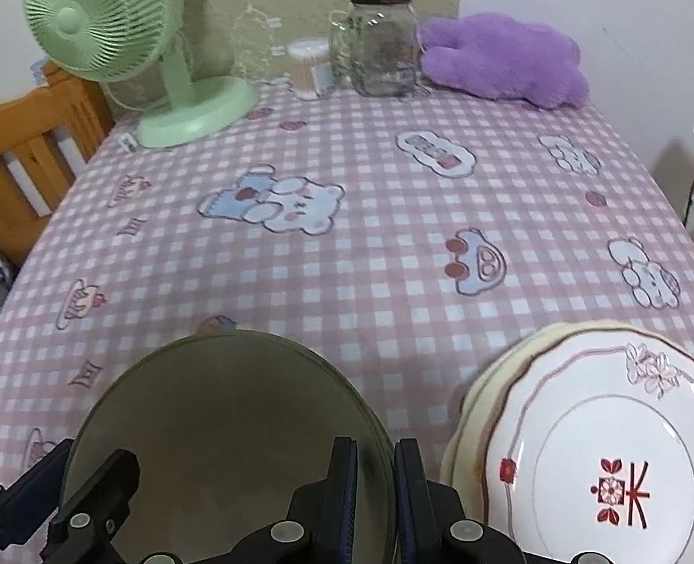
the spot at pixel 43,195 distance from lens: 26.5 inches
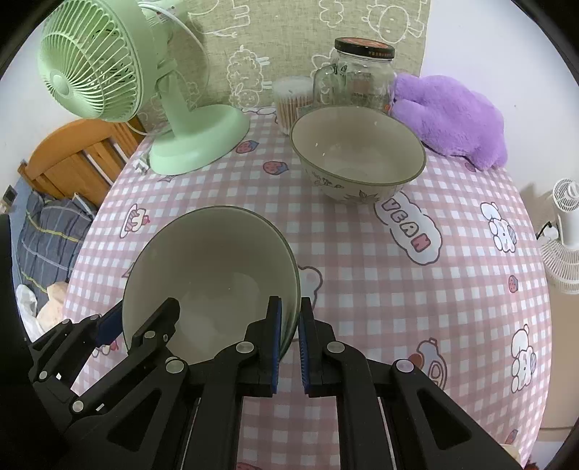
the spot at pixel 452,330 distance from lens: 6.1 inches
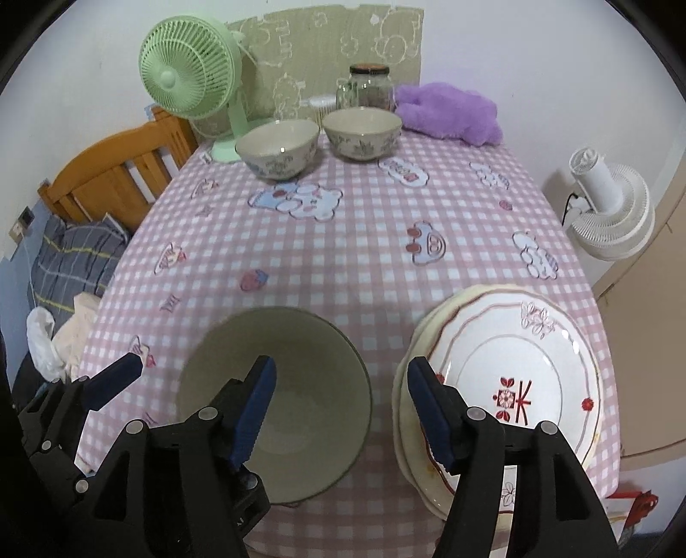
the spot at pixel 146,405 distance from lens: 8.0 inches
